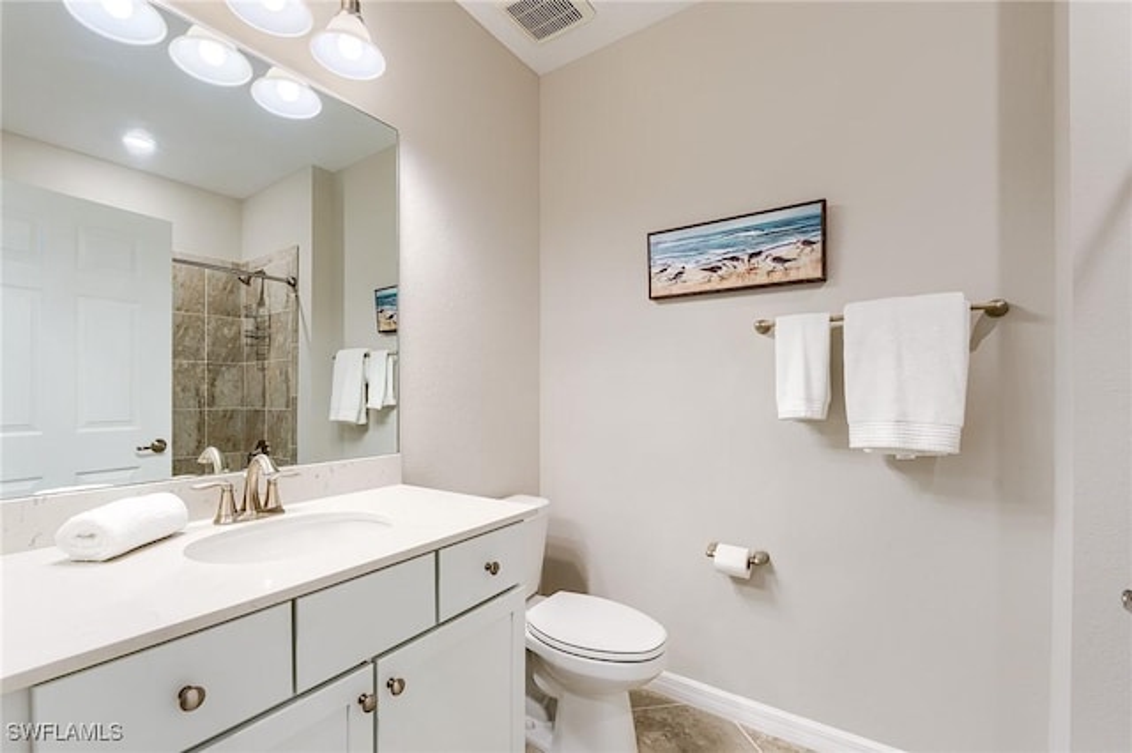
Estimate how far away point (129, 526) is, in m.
0.856
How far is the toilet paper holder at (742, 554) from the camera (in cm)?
163.1
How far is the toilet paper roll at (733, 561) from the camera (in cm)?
163.1
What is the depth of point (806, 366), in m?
1.498
